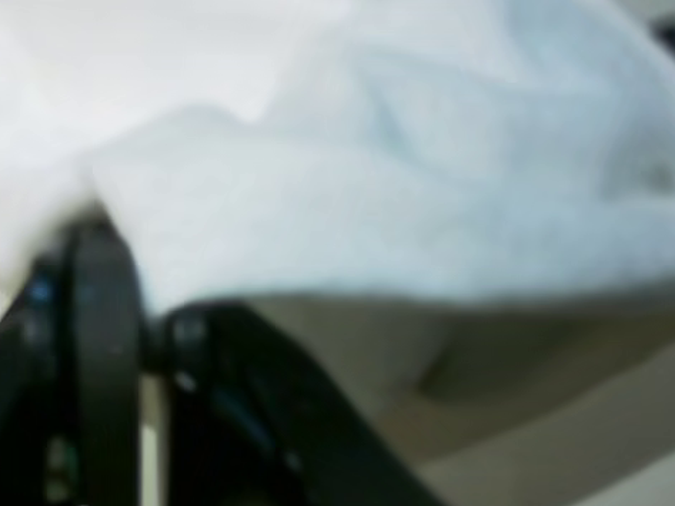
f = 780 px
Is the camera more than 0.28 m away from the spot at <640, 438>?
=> No.
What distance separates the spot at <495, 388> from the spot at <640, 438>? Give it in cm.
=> 3.5 cm.
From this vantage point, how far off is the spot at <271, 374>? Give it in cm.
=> 8.8 cm.
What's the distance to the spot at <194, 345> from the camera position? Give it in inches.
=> 3.7 in.
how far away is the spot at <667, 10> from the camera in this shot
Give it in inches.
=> 9.0 in.
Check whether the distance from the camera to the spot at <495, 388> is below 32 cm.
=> Yes.
